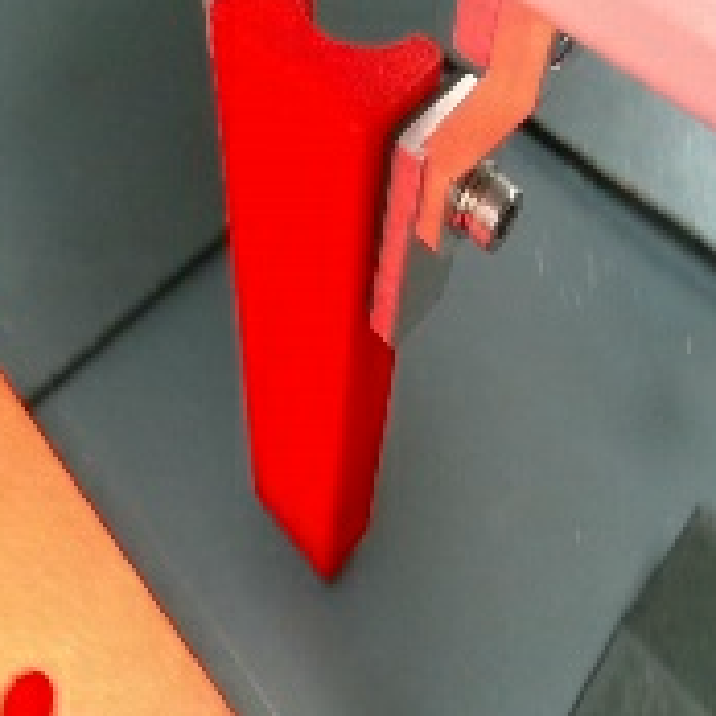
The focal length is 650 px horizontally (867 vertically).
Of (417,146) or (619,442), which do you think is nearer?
(417,146)

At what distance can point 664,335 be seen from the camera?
30.2cm

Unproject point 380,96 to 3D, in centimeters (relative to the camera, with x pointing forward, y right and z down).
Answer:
(11.3, 0.4, -3.4)

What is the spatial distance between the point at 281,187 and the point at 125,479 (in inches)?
5.82

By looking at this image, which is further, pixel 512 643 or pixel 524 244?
pixel 524 244

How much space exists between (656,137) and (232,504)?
0.784 ft

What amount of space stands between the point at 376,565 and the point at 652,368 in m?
0.142

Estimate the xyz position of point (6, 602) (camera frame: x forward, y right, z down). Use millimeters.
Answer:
(175, -101, 53)

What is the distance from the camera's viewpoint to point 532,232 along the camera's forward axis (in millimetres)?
325

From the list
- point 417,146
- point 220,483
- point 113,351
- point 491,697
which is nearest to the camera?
point 417,146

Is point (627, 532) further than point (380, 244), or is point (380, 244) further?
point (627, 532)

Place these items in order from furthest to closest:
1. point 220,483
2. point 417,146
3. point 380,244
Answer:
point 220,483
point 380,244
point 417,146

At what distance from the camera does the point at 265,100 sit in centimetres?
12.7

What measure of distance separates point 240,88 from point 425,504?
0.521ft

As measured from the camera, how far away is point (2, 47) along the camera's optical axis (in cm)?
23.9

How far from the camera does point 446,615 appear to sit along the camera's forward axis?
23.7 cm

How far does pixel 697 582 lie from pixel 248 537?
0.503 feet

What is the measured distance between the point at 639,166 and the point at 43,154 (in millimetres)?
275

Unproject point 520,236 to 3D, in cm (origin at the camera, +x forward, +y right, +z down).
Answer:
(32.4, 7.8, -4.4)

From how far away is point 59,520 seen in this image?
18.7 cm

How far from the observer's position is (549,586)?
0.804 feet

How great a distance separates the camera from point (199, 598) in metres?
0.231

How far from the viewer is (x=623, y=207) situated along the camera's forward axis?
0.337 m
